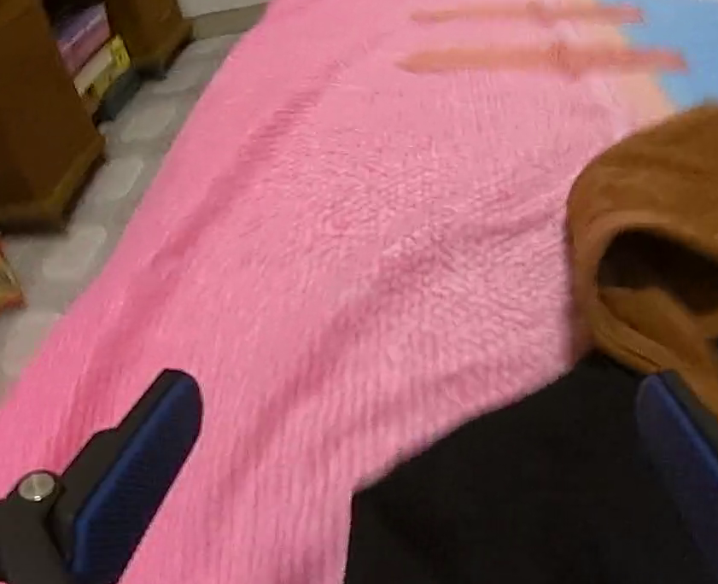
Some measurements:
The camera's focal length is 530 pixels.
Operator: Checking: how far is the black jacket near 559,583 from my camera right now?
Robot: 14.5 centimeters
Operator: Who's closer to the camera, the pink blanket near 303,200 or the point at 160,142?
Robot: the pink blanket near 303,200
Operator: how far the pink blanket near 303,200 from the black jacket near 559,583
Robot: 24.8 centimeters
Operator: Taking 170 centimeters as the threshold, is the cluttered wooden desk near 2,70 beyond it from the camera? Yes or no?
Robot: no
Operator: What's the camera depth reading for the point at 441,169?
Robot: 31.4 centimeters
